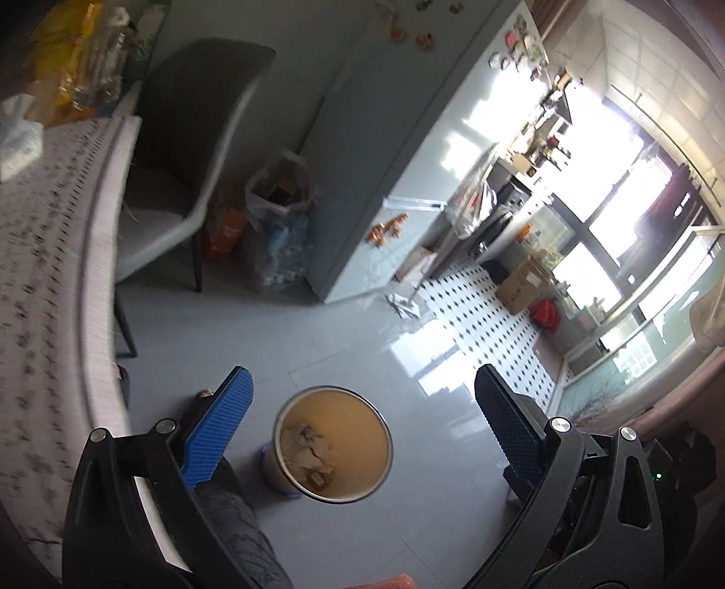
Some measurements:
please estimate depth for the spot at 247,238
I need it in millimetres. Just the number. 1096
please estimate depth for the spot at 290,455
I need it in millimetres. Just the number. 596
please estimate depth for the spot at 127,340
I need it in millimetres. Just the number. 620
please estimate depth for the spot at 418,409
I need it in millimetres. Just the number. 1126
